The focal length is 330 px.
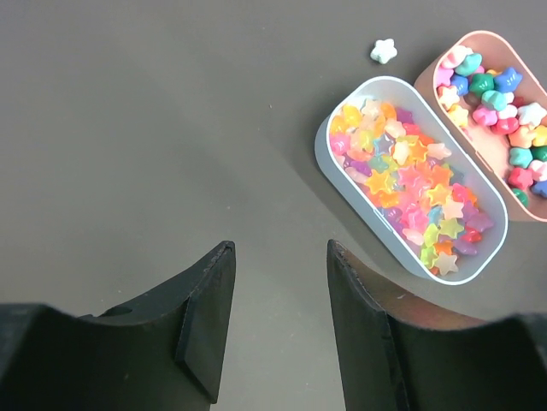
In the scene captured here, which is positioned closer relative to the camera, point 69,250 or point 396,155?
point 69,250

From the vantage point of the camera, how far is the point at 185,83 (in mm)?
289

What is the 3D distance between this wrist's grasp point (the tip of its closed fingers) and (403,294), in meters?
0.07

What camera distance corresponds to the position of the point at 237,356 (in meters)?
0.28

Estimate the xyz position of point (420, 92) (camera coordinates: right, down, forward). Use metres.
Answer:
(0.133, -0.105, 0.308)

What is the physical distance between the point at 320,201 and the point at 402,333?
25.3 centimetres

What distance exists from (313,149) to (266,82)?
7.4cm

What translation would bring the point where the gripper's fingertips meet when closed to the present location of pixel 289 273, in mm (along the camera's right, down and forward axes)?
(9, 41, 148)

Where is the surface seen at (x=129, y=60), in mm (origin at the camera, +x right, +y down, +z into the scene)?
(-126, -123, 281)

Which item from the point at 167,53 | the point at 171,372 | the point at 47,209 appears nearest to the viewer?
the point at 171,372

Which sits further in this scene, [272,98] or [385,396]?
[272,98]

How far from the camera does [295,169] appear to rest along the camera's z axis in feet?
1.00

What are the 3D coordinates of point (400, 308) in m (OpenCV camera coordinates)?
(0.028, 0.024, 0.076)

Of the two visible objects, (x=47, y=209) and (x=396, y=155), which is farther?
(x=396, y=155)

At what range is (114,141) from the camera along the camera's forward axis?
10.79 inches

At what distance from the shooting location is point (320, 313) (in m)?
0.30

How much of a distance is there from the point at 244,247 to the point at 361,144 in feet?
0.46

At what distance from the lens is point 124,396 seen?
0.06m

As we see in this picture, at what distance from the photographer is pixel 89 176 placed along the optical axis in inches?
10.57

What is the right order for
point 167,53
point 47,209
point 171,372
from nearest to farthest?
point 171,372
point 47,209
point 167,53

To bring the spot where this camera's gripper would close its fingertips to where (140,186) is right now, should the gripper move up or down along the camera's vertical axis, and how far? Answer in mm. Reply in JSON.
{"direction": "up", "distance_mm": 36}

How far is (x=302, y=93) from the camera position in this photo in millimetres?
310

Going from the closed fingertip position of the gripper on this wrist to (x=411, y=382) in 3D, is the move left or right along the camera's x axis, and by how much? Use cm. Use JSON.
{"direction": "right", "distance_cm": 2.3}

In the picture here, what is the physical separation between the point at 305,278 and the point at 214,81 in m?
0.19

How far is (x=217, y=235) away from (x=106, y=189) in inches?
3.83

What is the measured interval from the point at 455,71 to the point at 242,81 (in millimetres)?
209

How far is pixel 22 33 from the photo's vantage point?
0.871 feet
